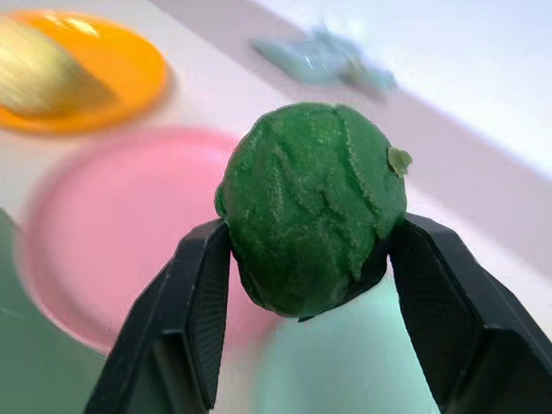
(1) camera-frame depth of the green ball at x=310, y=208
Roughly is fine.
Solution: That's 77 millimetres.
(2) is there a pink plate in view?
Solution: yes, there is
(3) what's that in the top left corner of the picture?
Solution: it's an orange plate with a blurry, pale yellowish rounded thing on it.
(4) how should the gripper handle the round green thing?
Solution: keep a gentle, even grip on both sides so it doesn't get squashed or roll out.
